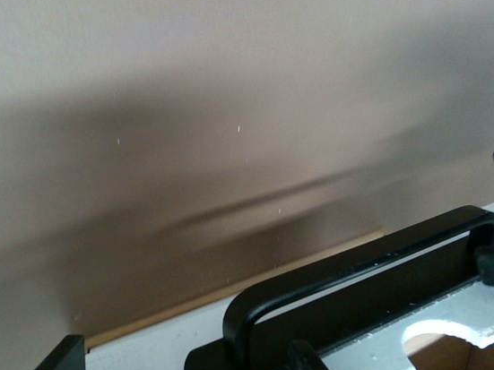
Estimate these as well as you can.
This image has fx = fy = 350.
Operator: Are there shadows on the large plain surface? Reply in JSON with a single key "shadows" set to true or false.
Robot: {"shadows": true}
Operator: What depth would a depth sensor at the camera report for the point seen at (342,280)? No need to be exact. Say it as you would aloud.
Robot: Seventeen centimetres
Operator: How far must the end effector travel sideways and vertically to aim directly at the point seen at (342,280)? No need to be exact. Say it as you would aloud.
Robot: Eight centimetres right, three centimetres up
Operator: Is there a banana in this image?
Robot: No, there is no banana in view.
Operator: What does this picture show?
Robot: A smooth, pale brownish-grey surface with blurry shadows and a few small light specks fills most of the view, with a black bar-shaped part and a pale plate with a rounded cutout at the lower right.
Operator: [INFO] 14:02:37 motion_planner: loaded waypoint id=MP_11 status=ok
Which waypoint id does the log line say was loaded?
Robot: MP_11
